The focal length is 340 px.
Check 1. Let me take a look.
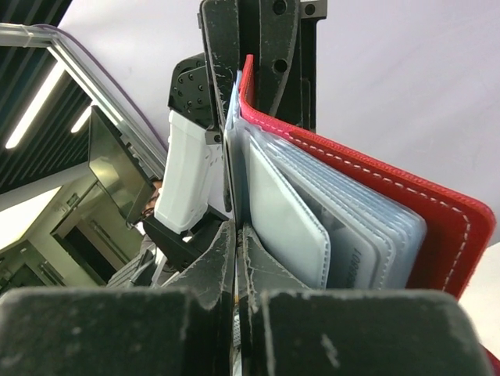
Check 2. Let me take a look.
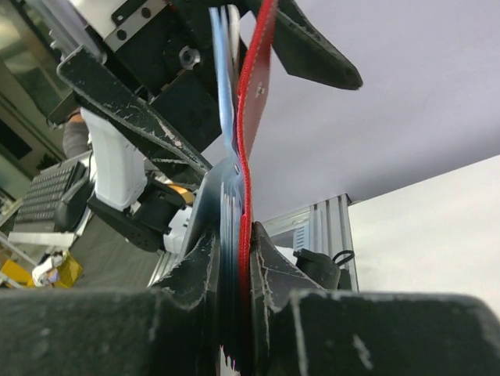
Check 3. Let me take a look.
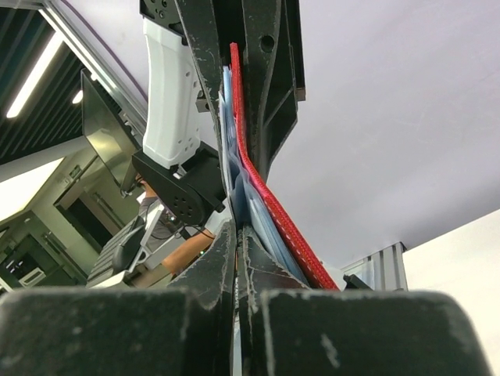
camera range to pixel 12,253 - 438.1 centimetres
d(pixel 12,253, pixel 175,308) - 544.8 centimetres
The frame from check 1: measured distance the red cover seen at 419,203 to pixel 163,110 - 73.2 centimetres
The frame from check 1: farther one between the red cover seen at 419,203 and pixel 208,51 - Pixel 208,51
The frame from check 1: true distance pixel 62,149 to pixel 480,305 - 461.1 centimetres
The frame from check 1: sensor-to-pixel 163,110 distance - 75.9 centimetres
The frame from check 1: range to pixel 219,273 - 8.8 centimetres
